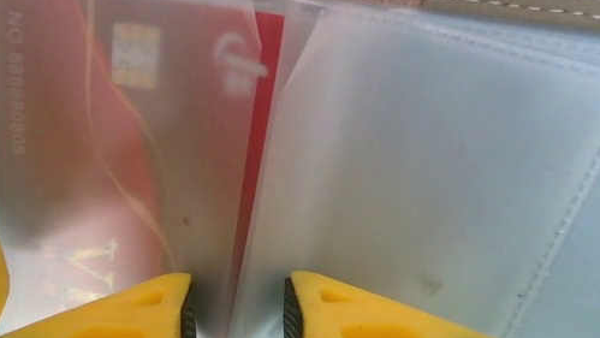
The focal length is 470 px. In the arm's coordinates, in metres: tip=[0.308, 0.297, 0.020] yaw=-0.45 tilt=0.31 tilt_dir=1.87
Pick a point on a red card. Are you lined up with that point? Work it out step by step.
Red card: pixel (93, 132)
Where the gripper would land: (243, 293)
Offset right in the image ~ -0.028 m
Offset up in the image ~ 0.033 m
Image right, in the arm's axes = (cos(yaw), sin(yaw)) = (cos(-0.45), sin(-0.45)) = (0.900, -0.435)
Image up, in the arm's axes = (-sin(yaw), cos(yaw)) = (0.435, 0.900)
Move = offset right * image right + offset up * image up = -0.028 * (0.900, -0.435) + 0.033 * (0.435, 0.900) = (-0.011, 0.042) m
Target = tip + move = (0.308, 0.297) + (-0.011, 0.042) = (0.297, 0.339) m
Distance to move = sqrt((-0.011)**2 + 0.042**2) = 0.043 m
Lined up (within 0.02 m)? 0.043 >= 0.02, so no
